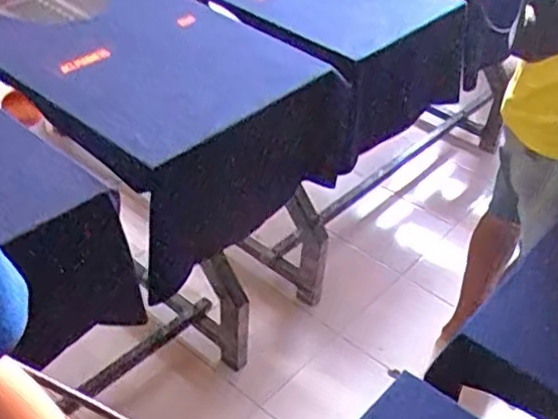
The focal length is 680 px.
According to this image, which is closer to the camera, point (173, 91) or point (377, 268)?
point (173, 91)

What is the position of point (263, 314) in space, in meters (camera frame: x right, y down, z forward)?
(-0.044, 0.303, 1.971)

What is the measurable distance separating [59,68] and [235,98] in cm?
31.2

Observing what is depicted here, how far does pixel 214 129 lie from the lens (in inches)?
46.95

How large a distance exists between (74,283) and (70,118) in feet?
0.905

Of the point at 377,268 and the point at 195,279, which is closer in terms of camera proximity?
the point at 195,279

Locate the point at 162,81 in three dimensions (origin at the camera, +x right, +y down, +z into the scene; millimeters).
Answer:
(-213, -236, 1272)

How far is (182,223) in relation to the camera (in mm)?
1158

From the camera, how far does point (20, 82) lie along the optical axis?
1210 mm

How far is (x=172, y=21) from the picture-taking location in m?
1.380

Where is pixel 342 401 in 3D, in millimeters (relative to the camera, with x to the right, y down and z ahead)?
(177, 532, 1883)

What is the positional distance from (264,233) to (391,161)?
0.556 m

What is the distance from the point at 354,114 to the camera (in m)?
1.428

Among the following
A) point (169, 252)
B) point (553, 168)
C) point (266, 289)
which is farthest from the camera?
point (266, 289)

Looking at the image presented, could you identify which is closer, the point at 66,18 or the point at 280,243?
the point at 66,18

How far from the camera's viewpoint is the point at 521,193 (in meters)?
1.468

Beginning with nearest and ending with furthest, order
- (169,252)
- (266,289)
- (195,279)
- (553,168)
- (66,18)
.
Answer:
1. (169,252)
2. (553,168)
3. (66,18)
4. (195,279)
5. (266,289)

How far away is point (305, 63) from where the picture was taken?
125.3 cm

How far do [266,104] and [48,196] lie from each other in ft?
1.306

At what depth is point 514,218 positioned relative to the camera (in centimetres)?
159.7

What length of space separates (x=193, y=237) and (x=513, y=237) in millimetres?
866

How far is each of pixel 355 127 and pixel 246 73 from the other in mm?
288

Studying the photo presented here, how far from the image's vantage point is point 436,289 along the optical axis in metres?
2.126
